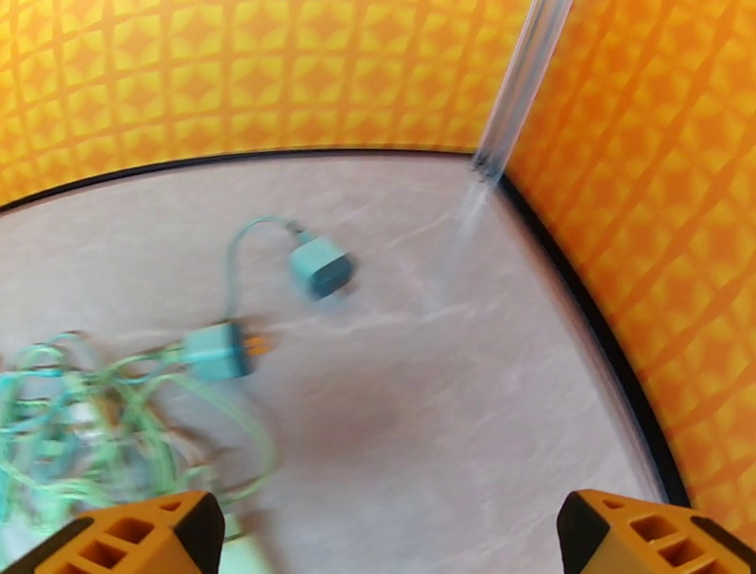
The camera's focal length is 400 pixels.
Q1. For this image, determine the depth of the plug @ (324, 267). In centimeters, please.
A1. 31.7 centimeters

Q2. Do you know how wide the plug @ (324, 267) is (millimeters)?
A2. 50 millimeters

